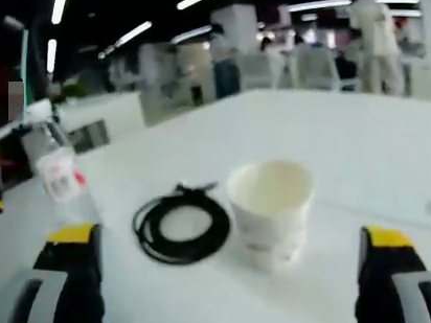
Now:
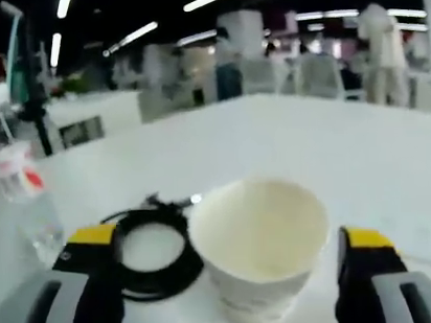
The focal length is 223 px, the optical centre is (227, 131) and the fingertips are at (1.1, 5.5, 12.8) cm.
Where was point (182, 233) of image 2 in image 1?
[209, 210]
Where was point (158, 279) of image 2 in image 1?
[193, 246]
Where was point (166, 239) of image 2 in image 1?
[196, 216]
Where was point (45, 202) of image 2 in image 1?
[87, 199]
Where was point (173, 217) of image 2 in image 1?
[199, 199]
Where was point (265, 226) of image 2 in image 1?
[274, 195]
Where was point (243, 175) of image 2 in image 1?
[252, 161]
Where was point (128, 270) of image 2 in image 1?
[167, 241]
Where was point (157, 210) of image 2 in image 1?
[183, 196]
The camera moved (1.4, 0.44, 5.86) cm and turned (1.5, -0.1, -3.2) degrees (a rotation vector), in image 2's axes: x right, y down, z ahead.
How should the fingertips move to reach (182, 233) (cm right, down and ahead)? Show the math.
Same point in image 1: (209, 210)
Lens distortion: noticeable, but triangulation still works here
With the camera's turn undone = (209, 210) rotated by (-1.5, 0.1, 3.2) degrees = (205, 215)
Parallax in x = 205 - 182 = 23 px
Pixels from centre = 205 - 227 = -22 px
Depth = (focal length × move right - pixels from centre × move ahead) / parallax = (223 × 1.4 - (-22) × 5.86) / 23 = (312.2 - (-128.92)) / 23 = 441.12 / 23 = 19.2 cm
Right of the camera ≈ -4.3 cm
Down from the camera ≈ 9.7 cm
Offset = (right, down, depth) - fingertips = (-4.3, 9.7, 19.2) - (1.1, 5.5, 12.8) = (-5.4, 4.2, 6.4) cm
Between the fingers? no
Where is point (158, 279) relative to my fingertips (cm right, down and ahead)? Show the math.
Same point in image 1: (193, 246)
Lens distortion: too large to triangulate
Depth by eye ≈ 13.3 cm
Right of the camera ≈ -5.2 cm
Down from the camera ≈ 11.1 cm
Offset = (right, down, depth) - fingertips = (-5.2, 11.1, 13.3) - (1.1, 5.5, 12.8) = (-6.3, 5.6, 0.5) cm
Between the fingers? no
